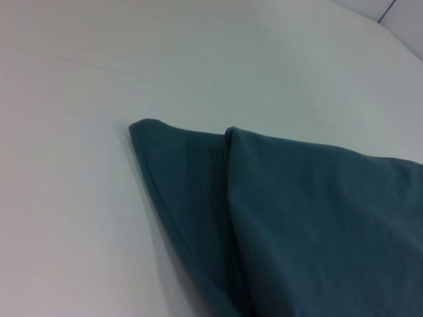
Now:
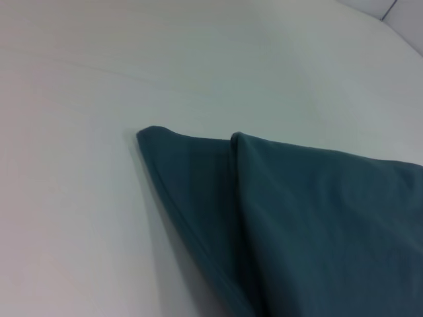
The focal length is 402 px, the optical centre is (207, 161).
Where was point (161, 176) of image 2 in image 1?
[154, 170]
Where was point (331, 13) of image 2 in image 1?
[328, 14]
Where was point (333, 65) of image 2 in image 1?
[331, 64]
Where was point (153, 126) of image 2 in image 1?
[146, 119]
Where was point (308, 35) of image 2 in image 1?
[306, 34]
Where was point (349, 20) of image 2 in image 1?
[346, 21]
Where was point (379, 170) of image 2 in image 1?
[378, 168]
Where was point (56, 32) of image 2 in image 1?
[47, 23]
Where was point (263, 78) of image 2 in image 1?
[260, 75]
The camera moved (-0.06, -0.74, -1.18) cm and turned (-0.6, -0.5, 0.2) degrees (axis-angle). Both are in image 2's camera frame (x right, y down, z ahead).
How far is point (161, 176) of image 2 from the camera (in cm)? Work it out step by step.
Same point in image 1: (154, 170)
Lens distortion: small
Without the rotation = (154, 170) rotated by (0.6, 0.5, -0.2) degrees = (158, 166)
Shift in y = 166 − 176 = -10 px
Pixels from centre = 166 − 161 = 5 px
Depth = (focal length × move down − pixels from centre × move ahead) / shift = (402 × (-0.74) − 5 × (-1.18)) / (-10) = (-297.48 − (-5.9)) / (-10) = -291.58 / (-10) = 29.2 cm
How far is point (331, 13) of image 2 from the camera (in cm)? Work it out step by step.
Same point in image 1: (328, 14)
Lens distortion: small
Without the rotation = (328, 14) rotated by (0.6, 0.5, -0.2) degrees = (332, 8)
Shift in y = 8 − 13 = -5 px, too small to triangulate
Depth by eye ≈ 92.6 cm
